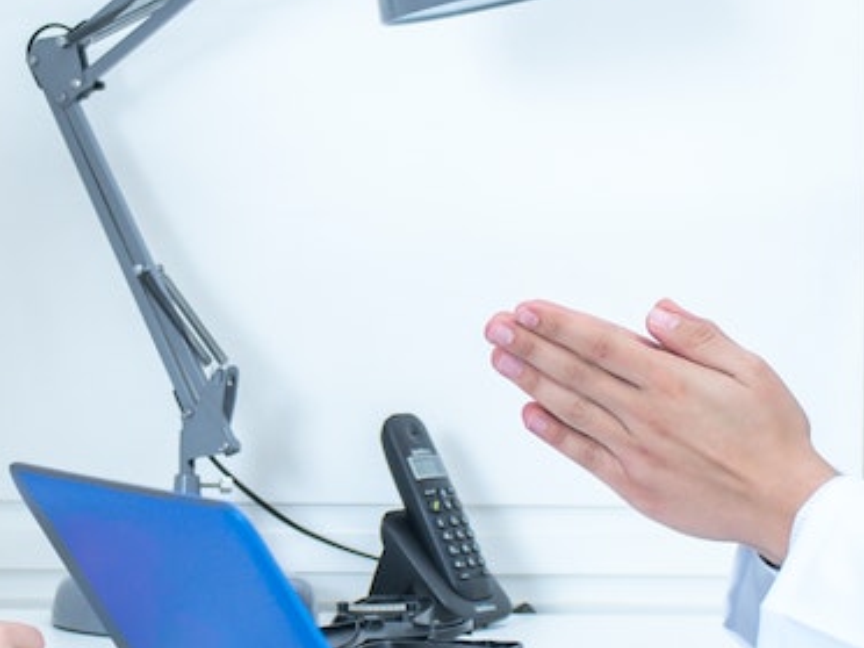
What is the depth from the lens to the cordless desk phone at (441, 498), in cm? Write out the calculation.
Edge pixels: (390, 415), (477, 605)
Actual span across the view ≈ 15.6 cm
Span in pixels = √((477 − 390)² + (605 − 415)²) = 209 px
Focal length ≈ 5140 px
Depth = focal length × actual span / span in pixels = 5140 × 15.6 / 209 = 383.7 cm
